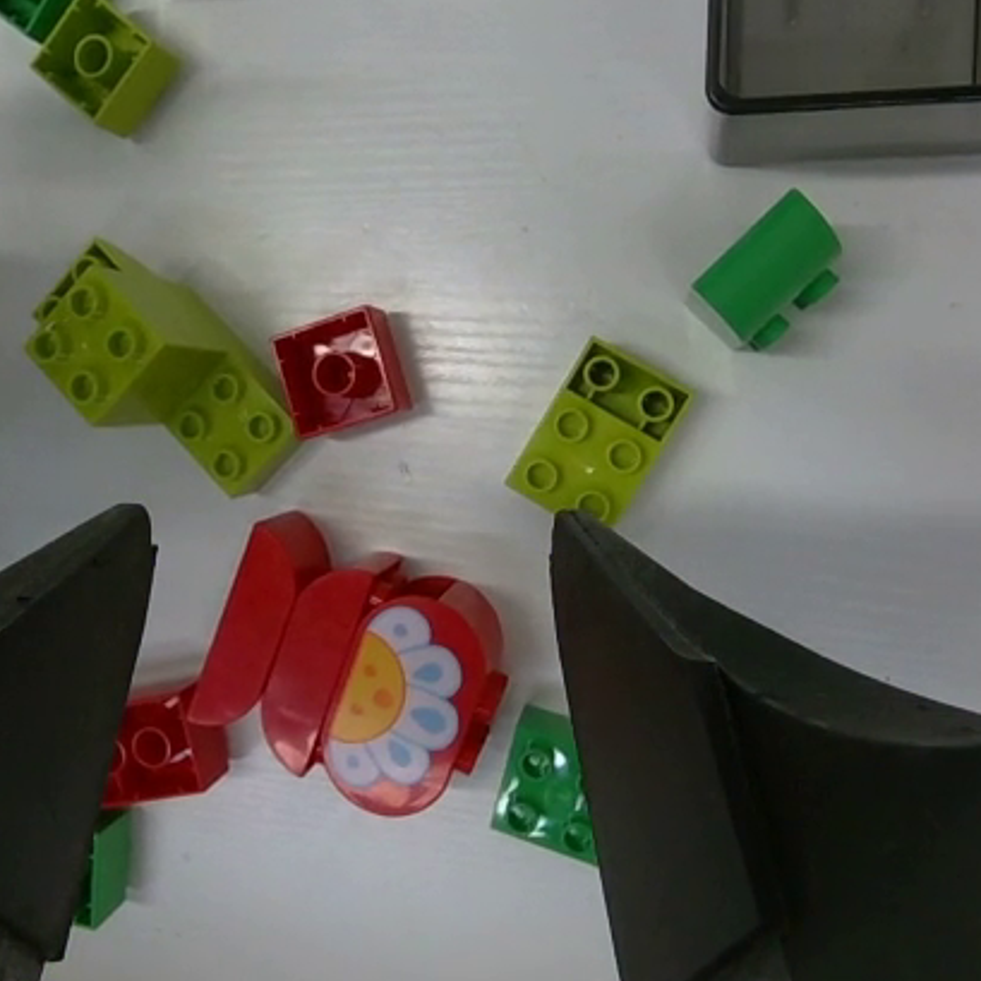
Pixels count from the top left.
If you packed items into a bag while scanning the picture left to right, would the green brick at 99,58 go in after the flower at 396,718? no
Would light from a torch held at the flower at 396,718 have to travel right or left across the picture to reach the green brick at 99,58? left
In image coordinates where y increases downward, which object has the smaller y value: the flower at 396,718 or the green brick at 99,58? the green brick
